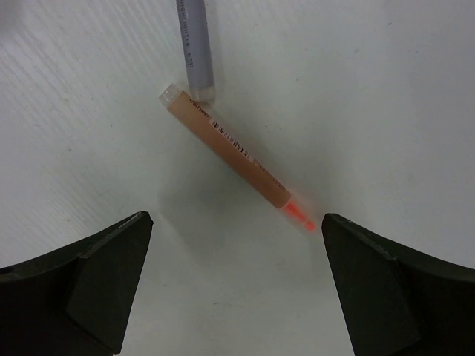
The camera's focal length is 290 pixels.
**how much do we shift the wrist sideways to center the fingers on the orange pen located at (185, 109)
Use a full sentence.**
The TCP must translate sideways to align with the orange pen located at (185, 109), by 2.3 cm to the left.

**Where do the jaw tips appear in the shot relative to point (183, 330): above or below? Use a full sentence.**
In the shot, the jaw tips are above point (183, 330).

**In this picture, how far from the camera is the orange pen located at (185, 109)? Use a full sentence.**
The estimated depth of the orange pen located at (185, 109) from the camera is 13.7 cm.

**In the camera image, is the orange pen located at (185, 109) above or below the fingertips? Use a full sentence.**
In the camera image, the orange pen located at (185, 109) is above the fingertips.

